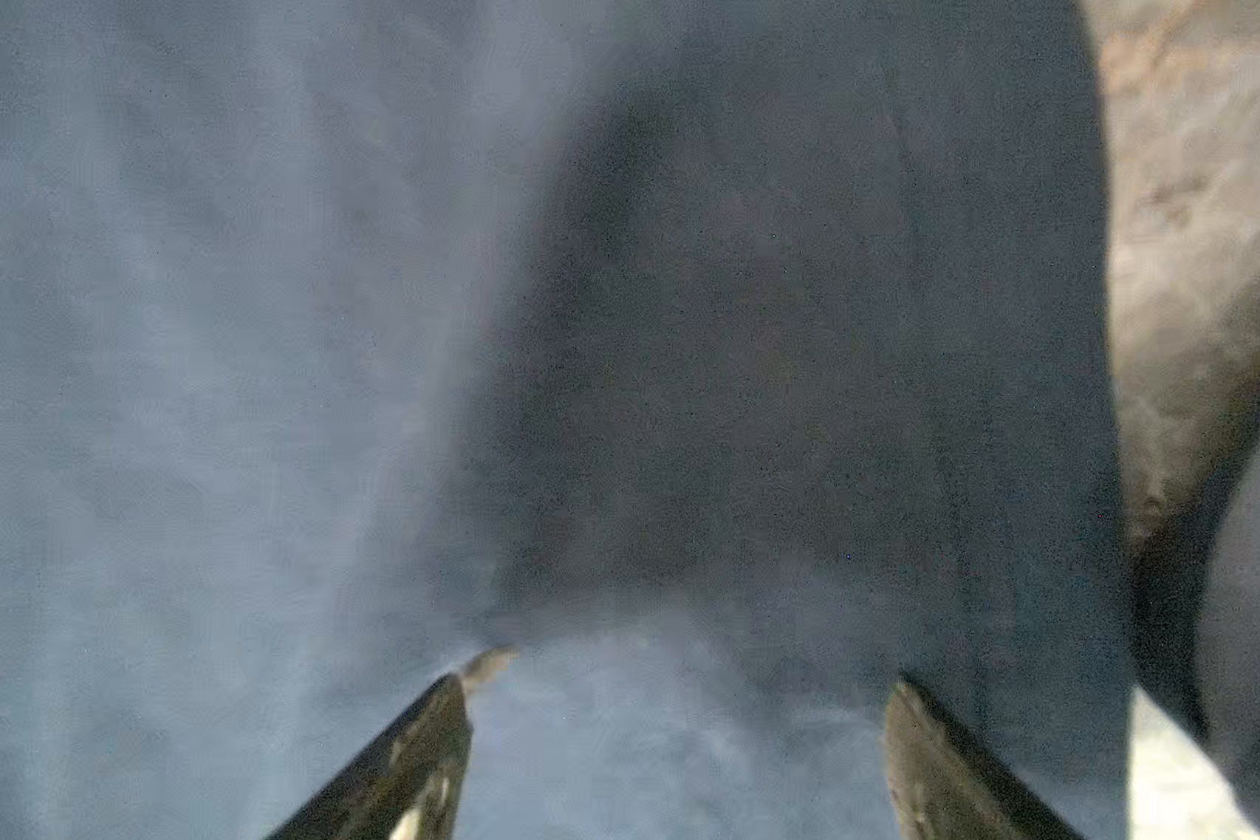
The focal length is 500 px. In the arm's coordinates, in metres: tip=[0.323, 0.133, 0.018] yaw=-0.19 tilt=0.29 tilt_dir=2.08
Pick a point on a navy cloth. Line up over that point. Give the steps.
Navy cloth: at (767, 358)
Spot straight below the gripper: (684, 678)
Offset right in the picture ≈ 0.014 m
Offset up in the picture ≈ 0.061 m
Picture right, in the arm's axes = (cos(yaw), sin(yaw)) = (cos(-0.19), sin(-0.19)) = (0.982, -0.189)
Picture up, in the arm's axes = (-sin(yaw), cos(yaw)) = (0.189, 0.982)
Move = offset right × picture right + offset up × picture up = 0.014 × (0.982, -0.189) + 0.061 × (0.189, 0.982) = (0.025, 0.057) m
Target = tip + move = (0.323, 0.133) + (0.025, 0.057) = (0.348, 0.190) m
Length of the move = √(0.025² + 0.057²) = 0.062 m
Already lined up (within 0.02 m)? 0.062 ≥ 0.02, so no
